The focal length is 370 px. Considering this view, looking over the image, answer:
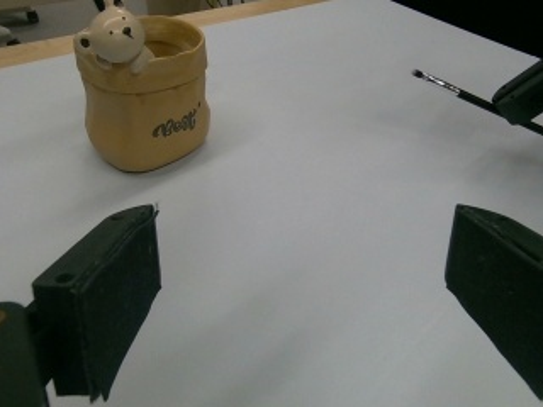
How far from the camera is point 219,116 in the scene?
31.1 cm

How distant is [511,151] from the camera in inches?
12.62

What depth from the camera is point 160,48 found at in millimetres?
261

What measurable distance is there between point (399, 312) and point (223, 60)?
1.007ft

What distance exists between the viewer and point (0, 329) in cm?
5.8

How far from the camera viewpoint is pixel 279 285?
0.660 ft

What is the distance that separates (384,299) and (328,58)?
0.997 ft

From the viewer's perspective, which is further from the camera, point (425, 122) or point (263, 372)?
point (425, 122)

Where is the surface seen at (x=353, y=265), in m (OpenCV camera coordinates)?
(0.048, 0.036, 0.216)

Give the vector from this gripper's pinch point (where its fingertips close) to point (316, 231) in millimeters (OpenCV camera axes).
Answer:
(21, 10, 119)

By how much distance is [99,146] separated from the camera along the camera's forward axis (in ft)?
0.786

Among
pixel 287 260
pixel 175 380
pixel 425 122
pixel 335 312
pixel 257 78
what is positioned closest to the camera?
pixel 175 380

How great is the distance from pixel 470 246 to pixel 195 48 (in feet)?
0.643

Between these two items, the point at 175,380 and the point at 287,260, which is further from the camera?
the point at 287,260

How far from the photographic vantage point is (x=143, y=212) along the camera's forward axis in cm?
9.0

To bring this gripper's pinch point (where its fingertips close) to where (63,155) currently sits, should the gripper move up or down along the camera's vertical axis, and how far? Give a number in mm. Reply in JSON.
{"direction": "up", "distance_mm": 42}

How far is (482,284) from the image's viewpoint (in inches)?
3.30

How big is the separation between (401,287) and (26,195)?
234mm

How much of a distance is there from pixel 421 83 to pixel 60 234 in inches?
14.46

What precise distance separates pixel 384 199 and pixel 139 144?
168mm

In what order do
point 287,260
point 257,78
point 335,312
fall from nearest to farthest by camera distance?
point 335,312 → point 287,260 → point 257,78

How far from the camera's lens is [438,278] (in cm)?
21.6

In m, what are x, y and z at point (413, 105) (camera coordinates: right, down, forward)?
(0.137, -0.095, 0.359)

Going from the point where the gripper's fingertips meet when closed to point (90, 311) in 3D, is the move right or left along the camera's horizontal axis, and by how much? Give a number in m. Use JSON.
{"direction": "left", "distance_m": 0.040}

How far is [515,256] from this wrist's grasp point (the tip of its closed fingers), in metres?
0.057

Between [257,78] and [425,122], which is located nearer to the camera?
[425,122]

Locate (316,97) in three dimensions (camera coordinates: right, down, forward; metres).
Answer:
(0.043, -0.101, 0.350)
